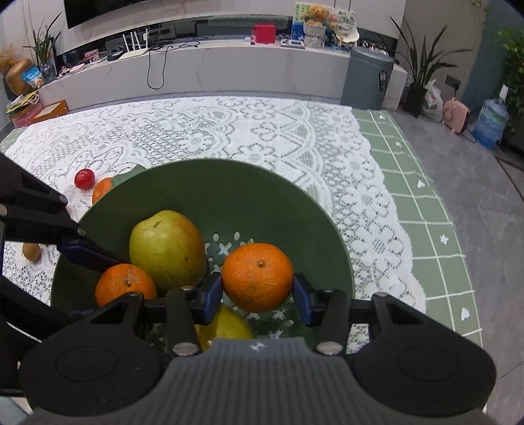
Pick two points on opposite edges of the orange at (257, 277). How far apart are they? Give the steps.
Real size ≈ 4.1 cm
Endpoints: (257, 243), (257, 312)
Size in the image = 312 - 243 = 69 px
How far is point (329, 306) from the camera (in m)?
0.087
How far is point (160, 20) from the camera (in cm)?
116.1
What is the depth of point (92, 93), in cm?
133.4
